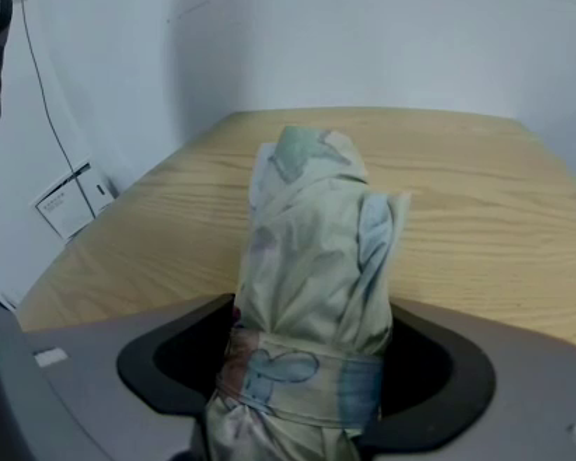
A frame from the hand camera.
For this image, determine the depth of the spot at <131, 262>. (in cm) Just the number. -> 17
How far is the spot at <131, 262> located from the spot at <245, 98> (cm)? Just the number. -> 39
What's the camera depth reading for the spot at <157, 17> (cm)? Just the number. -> 29
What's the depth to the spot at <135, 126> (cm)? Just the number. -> 58
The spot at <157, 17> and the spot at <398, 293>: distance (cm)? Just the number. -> 65
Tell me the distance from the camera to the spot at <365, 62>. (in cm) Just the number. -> 27
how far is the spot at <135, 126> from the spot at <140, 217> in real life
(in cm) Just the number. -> 61
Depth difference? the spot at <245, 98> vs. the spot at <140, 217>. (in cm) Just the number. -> 18
